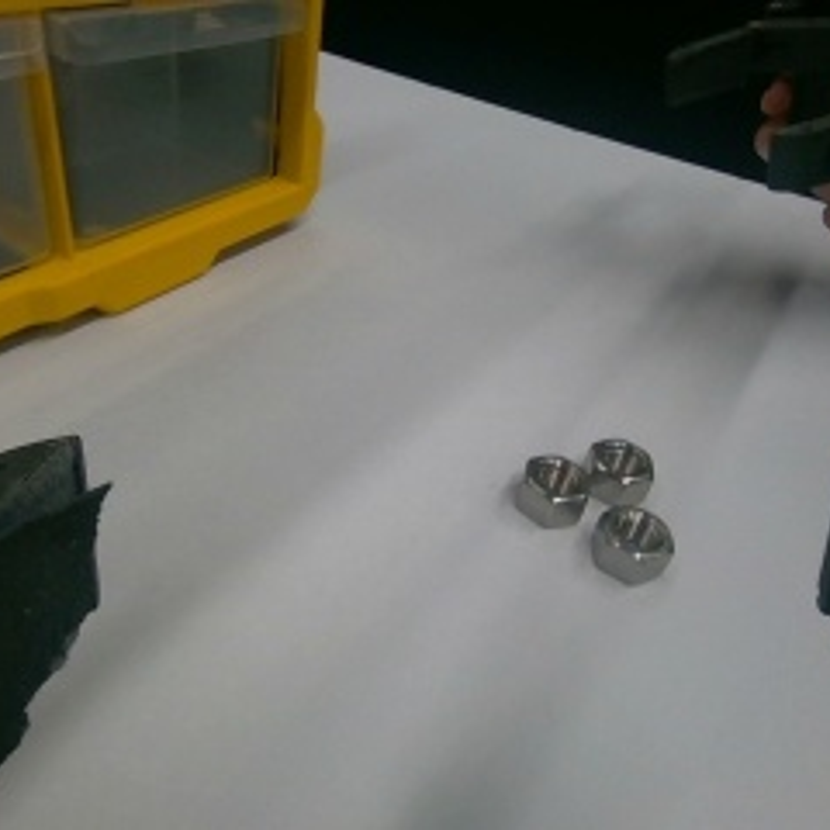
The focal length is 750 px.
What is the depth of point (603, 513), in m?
0.230
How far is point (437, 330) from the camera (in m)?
0.320
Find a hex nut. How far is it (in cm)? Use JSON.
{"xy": [620, 468], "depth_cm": 24.6}
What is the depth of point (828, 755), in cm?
19.0
